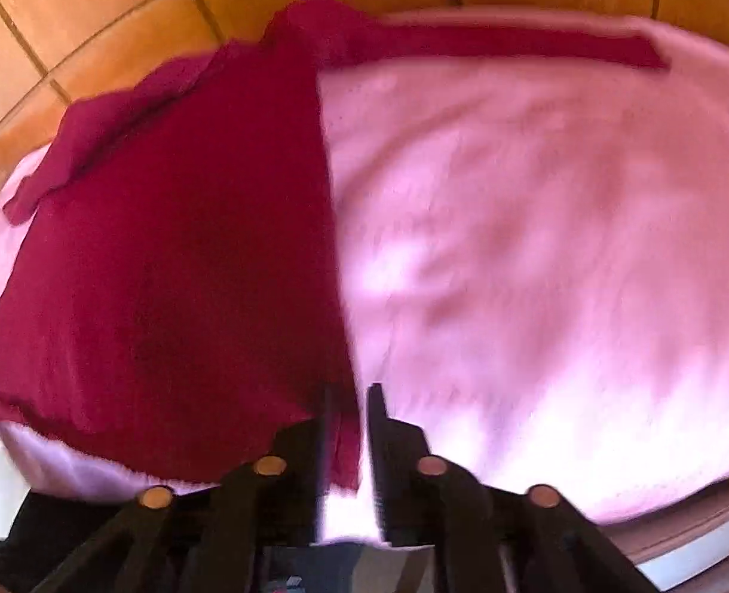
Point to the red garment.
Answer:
(177, 265)

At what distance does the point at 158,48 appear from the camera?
0.509 m

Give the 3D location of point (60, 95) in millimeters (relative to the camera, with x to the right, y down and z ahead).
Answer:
(-686, -469, 540)

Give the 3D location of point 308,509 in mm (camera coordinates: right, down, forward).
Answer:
(-11, 45, 69)

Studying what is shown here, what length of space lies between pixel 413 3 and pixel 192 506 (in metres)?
0.676

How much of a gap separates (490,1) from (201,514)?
70.8 cm

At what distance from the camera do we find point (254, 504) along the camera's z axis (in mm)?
62

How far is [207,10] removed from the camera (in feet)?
1.506

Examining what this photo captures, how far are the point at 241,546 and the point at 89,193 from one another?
15.19 inches

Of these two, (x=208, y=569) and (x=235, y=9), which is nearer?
(x=208, y=569)

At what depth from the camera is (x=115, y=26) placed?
44.1 centimetres

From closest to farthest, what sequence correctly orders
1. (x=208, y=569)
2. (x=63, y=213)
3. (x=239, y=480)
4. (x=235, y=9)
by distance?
(x=208, y=569) → (x=239, y=480) → (x=63, y=213) → (x=235, y=9)

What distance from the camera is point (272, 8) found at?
1.549 feet

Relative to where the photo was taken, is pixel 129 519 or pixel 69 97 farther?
pixel 69 97

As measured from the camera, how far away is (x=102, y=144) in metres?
0.334

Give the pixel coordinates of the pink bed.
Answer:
(584,265)

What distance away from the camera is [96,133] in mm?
326

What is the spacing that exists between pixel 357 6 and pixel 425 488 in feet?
2.161

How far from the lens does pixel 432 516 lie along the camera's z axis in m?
0.068
